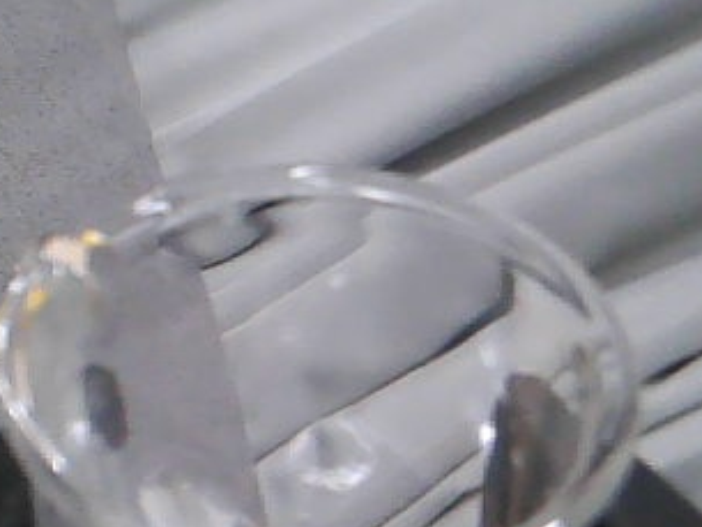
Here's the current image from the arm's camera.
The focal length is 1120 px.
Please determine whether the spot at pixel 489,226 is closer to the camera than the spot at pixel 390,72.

Yes

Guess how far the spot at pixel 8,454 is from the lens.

9.7 cm

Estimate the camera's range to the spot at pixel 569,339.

9.0 cm

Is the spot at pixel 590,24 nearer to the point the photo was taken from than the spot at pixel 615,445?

No

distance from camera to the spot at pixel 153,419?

10.6 cm

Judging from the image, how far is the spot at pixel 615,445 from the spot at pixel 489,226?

2.0 cm

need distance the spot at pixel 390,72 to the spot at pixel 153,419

59.4 cm

